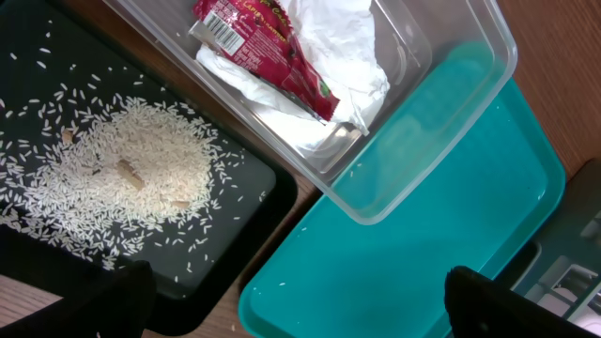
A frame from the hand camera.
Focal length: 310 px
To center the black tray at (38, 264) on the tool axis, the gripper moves 8.8 in to the left and 4.4 in down.
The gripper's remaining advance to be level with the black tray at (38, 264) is 4.9 in.
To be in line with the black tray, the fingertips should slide 8.8 in to the left.
